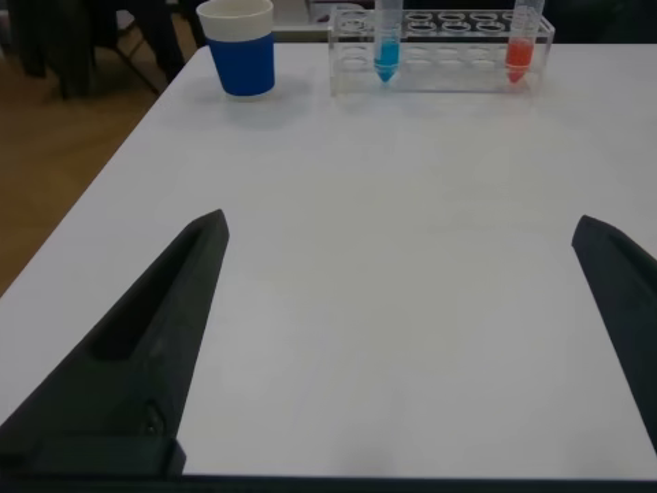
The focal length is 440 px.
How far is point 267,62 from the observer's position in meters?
0.478

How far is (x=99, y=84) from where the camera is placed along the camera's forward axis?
231.2 centimetres

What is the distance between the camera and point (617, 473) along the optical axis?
0.654 feet

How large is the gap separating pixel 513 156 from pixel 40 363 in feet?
1.280

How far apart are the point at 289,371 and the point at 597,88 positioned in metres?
0.485

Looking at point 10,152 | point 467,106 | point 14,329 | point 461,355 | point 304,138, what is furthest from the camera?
point 10,152

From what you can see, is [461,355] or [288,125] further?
[288,125]

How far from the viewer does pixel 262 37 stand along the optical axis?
45.1 centimetres

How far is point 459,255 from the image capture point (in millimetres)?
309

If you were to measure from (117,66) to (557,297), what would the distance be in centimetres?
274.0

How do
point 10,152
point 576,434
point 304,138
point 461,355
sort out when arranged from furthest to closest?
point 10,152, point 304,138, point 461,355, point 576,434

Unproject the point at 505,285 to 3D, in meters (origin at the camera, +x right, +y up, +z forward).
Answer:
(0.118, -0.026, 0.286)

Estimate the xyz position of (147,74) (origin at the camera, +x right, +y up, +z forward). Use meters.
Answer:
(-0.937, 0.894, 2.360)

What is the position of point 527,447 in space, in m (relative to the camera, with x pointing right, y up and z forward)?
(0.099, -0.100, 0.212)

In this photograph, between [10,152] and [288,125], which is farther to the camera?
[10,152]

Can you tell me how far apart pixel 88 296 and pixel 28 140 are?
6.619 ft

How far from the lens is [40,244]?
144.9 centimetres

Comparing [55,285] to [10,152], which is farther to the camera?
[10,152]

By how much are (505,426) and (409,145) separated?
272 millimetres

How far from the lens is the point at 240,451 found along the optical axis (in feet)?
0.727

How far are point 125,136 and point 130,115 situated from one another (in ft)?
0.617

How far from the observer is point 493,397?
9.11 inches

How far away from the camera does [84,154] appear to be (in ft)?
5.995
